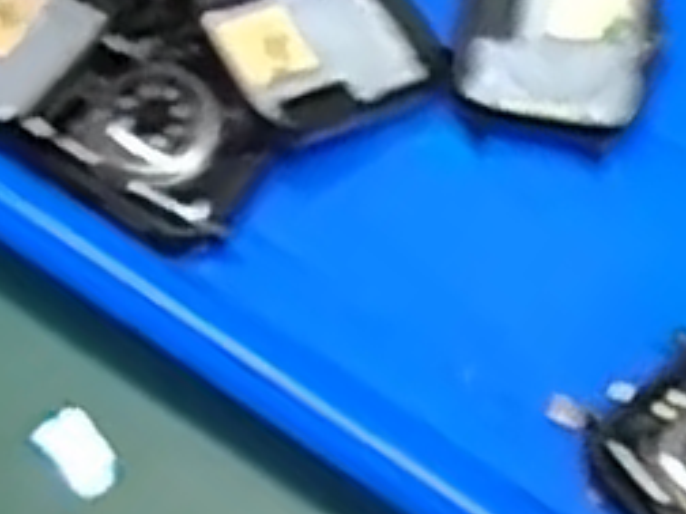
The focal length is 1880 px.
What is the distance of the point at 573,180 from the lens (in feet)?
1.181

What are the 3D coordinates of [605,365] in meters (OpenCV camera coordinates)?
(0.048, 0.020, 0.346)

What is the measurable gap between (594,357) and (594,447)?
0.058 feet

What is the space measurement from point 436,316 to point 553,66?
0.055 meters

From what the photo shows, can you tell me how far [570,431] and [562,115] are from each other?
6.1cm

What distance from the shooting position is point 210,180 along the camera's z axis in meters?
0.355

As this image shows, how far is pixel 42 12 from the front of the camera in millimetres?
368

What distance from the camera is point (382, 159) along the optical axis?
361 mm

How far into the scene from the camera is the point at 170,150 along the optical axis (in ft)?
1.160

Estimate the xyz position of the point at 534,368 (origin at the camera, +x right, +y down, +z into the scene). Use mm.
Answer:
(35, 20, 347)

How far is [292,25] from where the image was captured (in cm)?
36.8

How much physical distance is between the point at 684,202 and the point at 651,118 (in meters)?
0.018

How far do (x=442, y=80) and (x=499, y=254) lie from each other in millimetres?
37

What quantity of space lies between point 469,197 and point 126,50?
0.233 ft

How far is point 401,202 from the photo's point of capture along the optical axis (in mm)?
359

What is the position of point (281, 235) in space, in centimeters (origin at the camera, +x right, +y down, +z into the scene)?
(-1.2, -0.4, 35.7)

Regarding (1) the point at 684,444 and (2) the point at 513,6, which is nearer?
(1) the point at 684,444

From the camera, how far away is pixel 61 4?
1.200 ft

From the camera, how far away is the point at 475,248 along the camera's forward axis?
35.6cm
